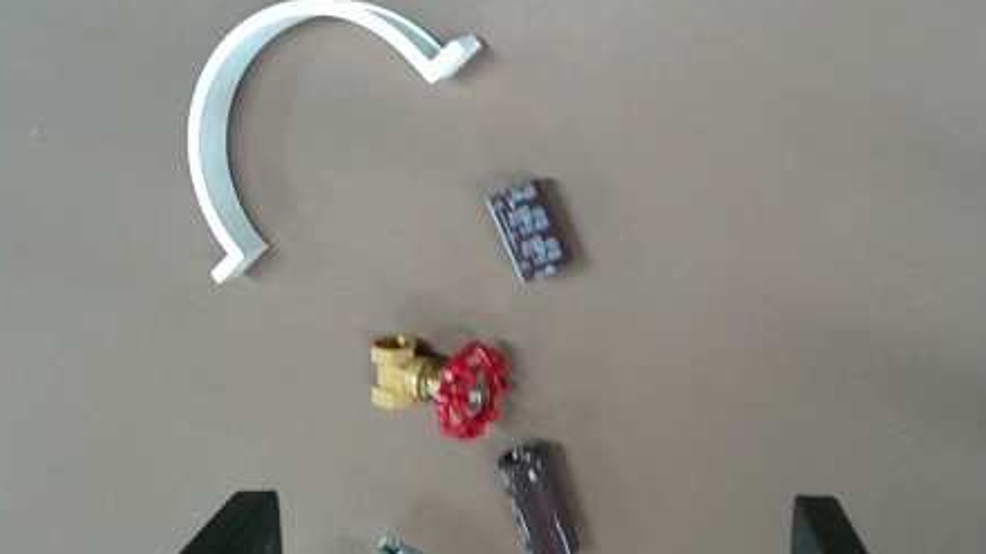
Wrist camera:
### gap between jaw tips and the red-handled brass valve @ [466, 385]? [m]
The Euclidean distance from the gripper fingertips to the red-handled brass valve @ [466, 385] is 0.28 m.

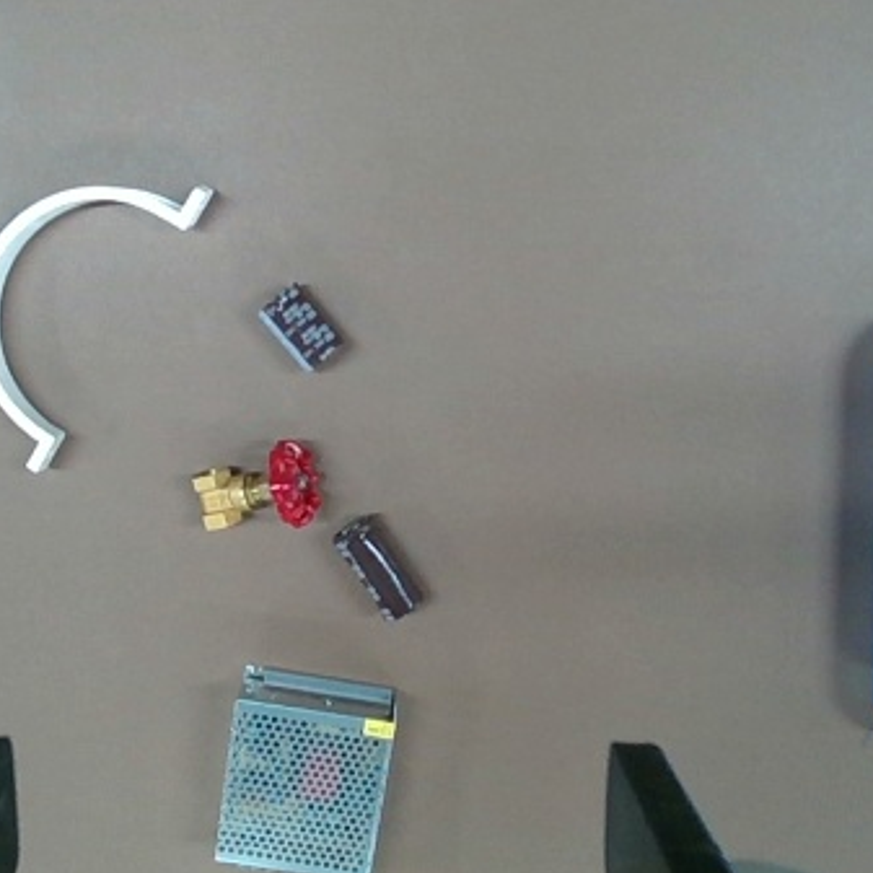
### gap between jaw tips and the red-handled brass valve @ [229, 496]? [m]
The Euclidean distance from the gripper fingertips to the red-handled brass valve @ [229, 496] is 0.45 m.

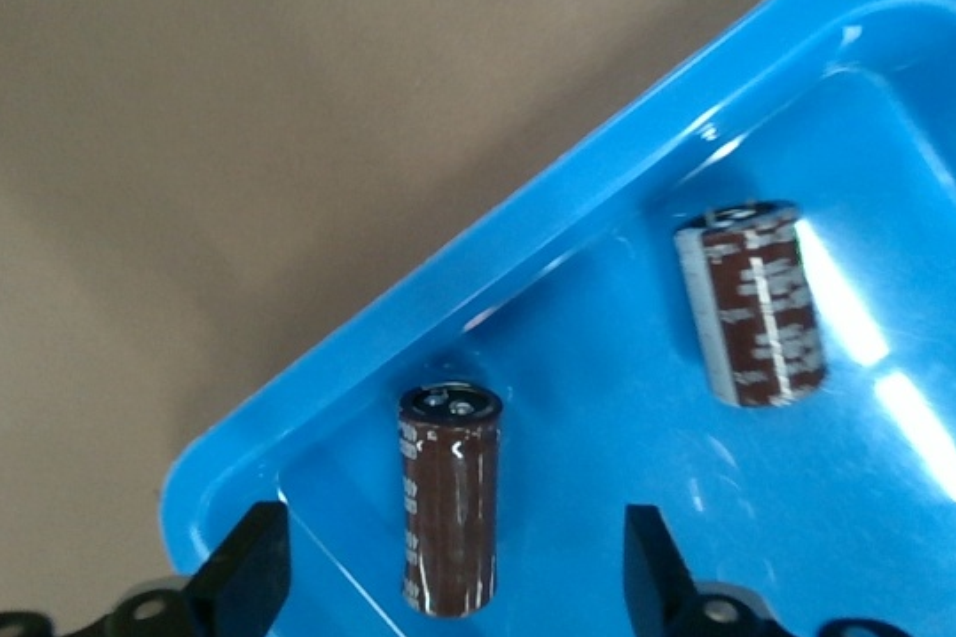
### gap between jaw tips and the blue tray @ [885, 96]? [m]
The Euclidean distance from the gripper fingertips to the blue tray is 0.16 m.

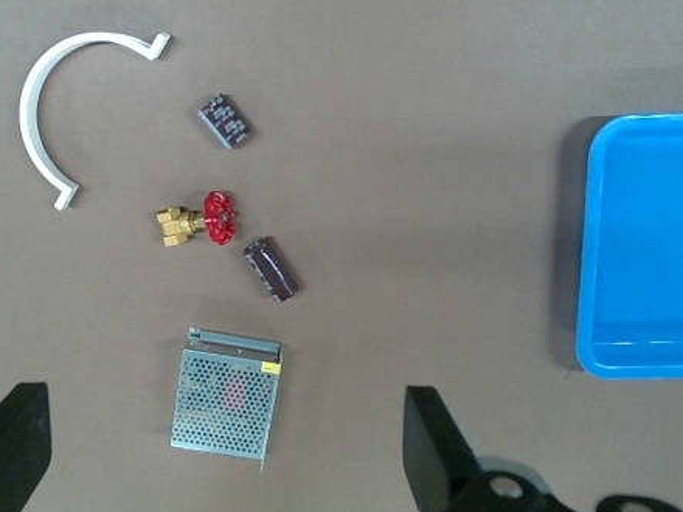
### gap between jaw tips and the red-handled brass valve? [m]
The Euclidean distance from the gripper fingertips to the red-handled brass valve is 0.43 m.

